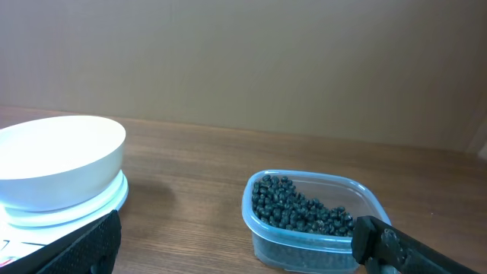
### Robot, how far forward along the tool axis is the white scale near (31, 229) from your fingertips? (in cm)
I'd say 13.7 cm.

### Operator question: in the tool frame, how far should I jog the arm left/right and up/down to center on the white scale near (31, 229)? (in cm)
The gripper should go 24.1 cm to the left and 14.2 cm down.

